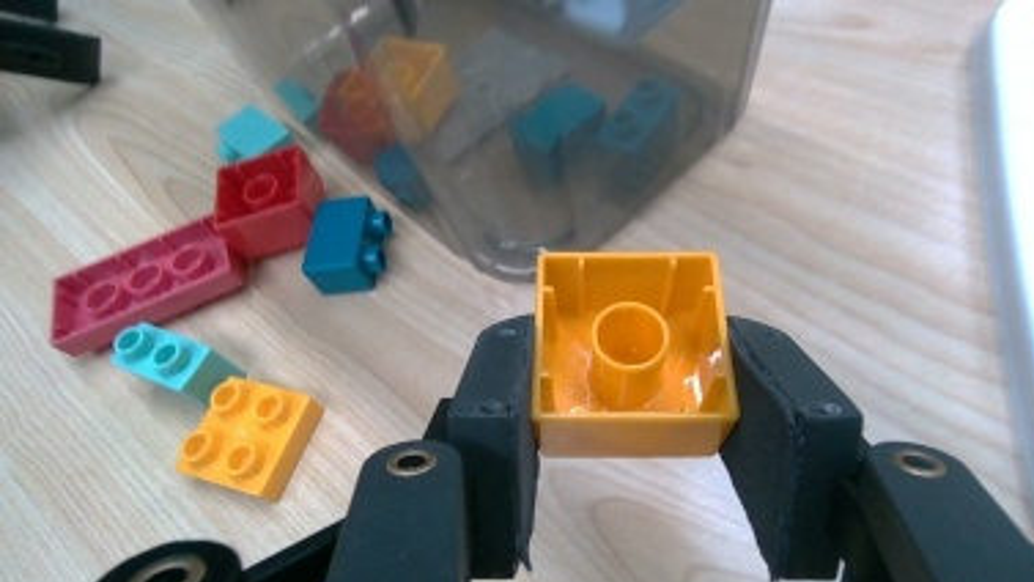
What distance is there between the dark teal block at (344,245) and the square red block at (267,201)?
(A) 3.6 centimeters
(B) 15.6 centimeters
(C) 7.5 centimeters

(A)

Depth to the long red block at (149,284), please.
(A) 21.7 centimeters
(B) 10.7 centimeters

(A)

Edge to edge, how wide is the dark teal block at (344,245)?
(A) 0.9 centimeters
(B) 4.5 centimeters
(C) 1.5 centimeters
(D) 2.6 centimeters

(D)

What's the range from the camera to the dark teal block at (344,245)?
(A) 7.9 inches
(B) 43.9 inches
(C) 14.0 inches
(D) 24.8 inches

(A)

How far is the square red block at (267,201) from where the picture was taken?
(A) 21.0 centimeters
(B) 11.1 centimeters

(A)

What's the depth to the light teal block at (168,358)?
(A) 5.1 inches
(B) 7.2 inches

(B)

